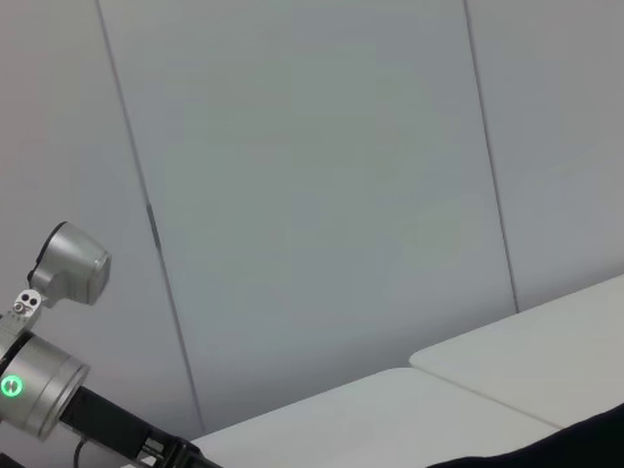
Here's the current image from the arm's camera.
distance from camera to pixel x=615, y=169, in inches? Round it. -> 40
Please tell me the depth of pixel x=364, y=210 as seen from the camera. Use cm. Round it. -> 90
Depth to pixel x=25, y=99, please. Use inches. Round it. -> 30
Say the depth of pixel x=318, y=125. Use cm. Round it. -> 86
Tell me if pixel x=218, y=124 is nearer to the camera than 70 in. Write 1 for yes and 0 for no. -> 1
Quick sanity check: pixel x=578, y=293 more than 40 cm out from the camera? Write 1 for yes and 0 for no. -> 1
